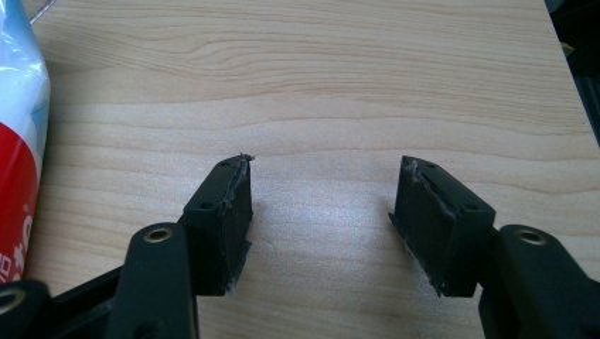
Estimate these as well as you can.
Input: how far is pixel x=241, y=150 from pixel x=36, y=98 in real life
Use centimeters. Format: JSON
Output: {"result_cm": 7.6}
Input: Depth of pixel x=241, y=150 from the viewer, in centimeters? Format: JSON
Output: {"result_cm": 12.3}
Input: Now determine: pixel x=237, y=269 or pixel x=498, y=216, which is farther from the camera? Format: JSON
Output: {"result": "pixel x=498, y=216"}
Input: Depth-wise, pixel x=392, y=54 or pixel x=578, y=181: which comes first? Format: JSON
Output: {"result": "pixel x=578, y=181"}
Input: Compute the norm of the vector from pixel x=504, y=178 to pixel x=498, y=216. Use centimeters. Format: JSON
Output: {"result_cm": 1.7}
